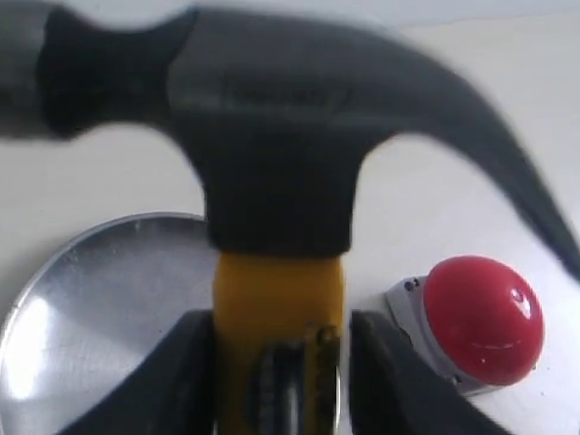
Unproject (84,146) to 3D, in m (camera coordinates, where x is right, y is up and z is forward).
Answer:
(-0.143, 0.049, 0.406)

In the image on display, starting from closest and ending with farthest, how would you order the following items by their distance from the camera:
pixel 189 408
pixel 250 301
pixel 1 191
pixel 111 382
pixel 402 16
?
pixel 189 408 → pixel 250 301 → pixel 111 382 → pixel 1 191 → pixel 402 16

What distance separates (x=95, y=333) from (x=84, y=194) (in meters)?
0.097

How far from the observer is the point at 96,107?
93 millimetres

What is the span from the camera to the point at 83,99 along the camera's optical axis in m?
0.091

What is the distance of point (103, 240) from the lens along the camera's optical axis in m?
0.362

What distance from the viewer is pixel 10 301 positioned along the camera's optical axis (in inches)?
13.36

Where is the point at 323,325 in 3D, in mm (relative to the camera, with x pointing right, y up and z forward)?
(6, -19, 103)

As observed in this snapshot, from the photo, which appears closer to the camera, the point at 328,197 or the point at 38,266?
the point at 328,197

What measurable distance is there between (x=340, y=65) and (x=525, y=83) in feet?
2.084

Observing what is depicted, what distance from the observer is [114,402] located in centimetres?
8.0

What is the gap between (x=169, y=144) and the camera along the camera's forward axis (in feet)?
1.423

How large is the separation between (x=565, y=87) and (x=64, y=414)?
2.057 ft

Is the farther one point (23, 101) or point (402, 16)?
point (402, 16)

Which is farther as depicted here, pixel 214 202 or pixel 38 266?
pixel 38 266

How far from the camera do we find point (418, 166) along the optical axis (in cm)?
52.6

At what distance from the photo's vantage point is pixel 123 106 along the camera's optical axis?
3.64 inches

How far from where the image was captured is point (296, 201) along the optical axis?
9.8cm

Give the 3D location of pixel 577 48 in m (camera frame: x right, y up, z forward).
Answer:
(0.361, 0.213, 0.741)

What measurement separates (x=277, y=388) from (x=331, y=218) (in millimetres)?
31

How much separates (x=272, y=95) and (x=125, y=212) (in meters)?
0.324

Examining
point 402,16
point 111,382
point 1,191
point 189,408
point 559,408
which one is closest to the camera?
point 189,408
